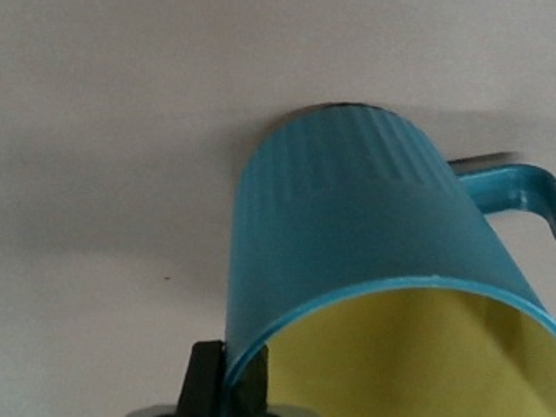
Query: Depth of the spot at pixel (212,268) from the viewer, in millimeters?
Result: 239mm
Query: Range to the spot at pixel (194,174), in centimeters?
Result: 21.8cm
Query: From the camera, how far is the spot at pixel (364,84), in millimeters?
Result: 200mm
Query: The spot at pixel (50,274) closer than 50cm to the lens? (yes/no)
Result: Yes
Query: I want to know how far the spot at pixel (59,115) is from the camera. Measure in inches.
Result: 8.1in
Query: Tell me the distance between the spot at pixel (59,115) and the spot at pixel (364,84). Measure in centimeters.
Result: 10.0cm
